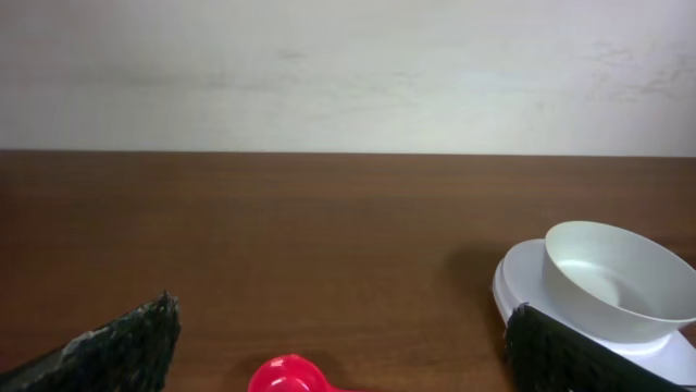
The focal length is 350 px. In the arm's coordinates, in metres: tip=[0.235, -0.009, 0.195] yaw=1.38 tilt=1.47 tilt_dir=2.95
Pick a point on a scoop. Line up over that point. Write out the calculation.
Scoop: at (288, 375)
Where the gripper would land: below the image
Offset right in the image ≈ -0.040 m
Offset up in the image ≈ 0.095 m
Image right, in the arm's axes = (cos(yaw), sin(yaw)) = (cos(1.38), sin(1.38)) = (0.190, 0.982)
Image up, in the arm's axes = (-sin(yaw), cos(yaw)) = (-0.982, 0.190)
Move = offset right · image right + offset up · image up = -0.040 · (0.190, 0.982) + 0.095 · (-0.982, 0.190) = (-0.101, -0.021) m
New position = tip + move = (0.235, -0.009) + (-0.101, -0.021) = (0.134, -0.030) m
Distance to move = √((-0.101)² + (-0.021)²) = 0.103 m
Lined up before the move (within 0.02 m)? 0.103 ≥ 0.02, so no
